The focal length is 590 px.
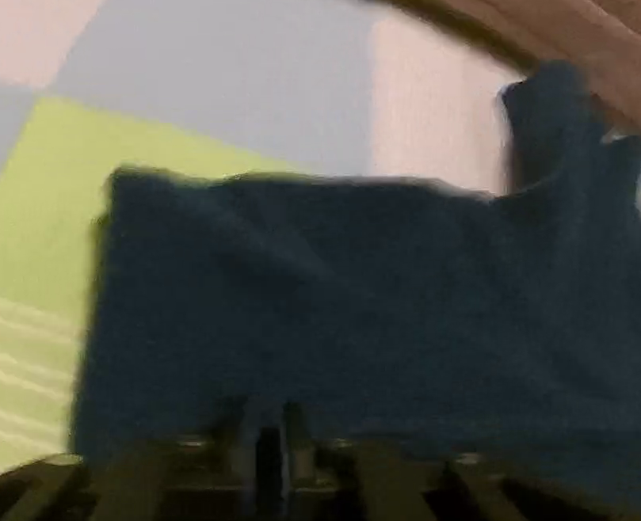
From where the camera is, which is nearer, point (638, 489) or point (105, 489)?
point (105, 489)

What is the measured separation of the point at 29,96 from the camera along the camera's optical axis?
0.21 m

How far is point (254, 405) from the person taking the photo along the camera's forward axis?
0.17m

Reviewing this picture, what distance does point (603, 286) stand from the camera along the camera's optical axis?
27.2 centimetres

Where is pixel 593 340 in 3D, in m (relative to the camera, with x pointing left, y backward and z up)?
(-0.123, -0.245, -0.034)

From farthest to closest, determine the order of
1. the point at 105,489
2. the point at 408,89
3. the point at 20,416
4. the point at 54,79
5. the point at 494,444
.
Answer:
the point at 408,89 > the point at 54,79 > the point at 494,444 > the point at 20,416 > the point at 105,489

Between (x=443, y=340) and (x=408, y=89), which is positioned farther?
(x=408, y=89)

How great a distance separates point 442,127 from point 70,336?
225mm

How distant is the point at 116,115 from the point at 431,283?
0.461 feet

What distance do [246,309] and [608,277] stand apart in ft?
0.64

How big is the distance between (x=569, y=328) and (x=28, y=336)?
0.693 feet

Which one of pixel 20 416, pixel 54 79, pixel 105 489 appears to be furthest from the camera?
pixel 54 79

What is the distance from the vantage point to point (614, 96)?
395 mm

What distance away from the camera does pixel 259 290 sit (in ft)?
0.62

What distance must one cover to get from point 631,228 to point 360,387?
0.698 ft

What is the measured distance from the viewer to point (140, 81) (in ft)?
0.79

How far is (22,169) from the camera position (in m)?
0.19

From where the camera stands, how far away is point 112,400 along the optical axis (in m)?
0.15

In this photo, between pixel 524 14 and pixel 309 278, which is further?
pixel 524 14

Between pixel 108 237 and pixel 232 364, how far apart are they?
0.06m

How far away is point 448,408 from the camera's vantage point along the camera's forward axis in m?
0.19

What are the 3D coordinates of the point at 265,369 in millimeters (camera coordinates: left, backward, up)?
(17, -177, -33)

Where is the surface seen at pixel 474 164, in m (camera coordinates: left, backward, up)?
(-0.083, -0.309, 0.052)
